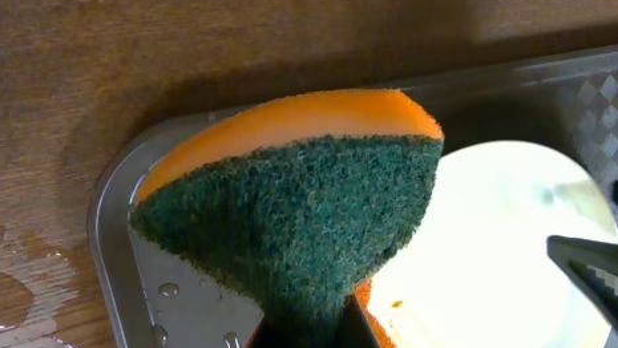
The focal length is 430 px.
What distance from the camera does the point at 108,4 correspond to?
0.599ft

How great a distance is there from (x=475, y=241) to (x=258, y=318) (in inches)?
5.04

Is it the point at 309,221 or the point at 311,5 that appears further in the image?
the point at 311,5

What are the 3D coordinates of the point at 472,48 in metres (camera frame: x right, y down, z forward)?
(0.090, -0.069, 0.231)

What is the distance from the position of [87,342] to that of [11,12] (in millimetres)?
150

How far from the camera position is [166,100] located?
19.6 cm

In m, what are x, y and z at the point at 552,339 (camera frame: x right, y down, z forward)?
(0.157, 0.106, 0.276)

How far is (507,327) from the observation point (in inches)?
10.55

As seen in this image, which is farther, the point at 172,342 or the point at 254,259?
the point at 172,342

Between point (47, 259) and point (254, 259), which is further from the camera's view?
point (47, 259)

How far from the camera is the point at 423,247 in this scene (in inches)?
9.35

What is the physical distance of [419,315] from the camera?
0.247 metres

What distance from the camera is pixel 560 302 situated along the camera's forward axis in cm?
27.3

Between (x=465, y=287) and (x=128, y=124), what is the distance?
0.203m

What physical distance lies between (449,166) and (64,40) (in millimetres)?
189

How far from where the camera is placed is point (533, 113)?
246mm

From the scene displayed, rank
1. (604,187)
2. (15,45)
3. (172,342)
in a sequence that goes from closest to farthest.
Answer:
(15,45), (172,342), (604,187)

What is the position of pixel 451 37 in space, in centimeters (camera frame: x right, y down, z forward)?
(7.7, -7.3, 22.7)

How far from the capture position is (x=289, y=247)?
0.074 metres

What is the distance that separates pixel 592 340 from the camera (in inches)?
10.56

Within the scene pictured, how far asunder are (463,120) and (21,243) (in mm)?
224

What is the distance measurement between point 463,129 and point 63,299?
21.8cm

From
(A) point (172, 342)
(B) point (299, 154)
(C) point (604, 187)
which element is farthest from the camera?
(C) point (604, 187)
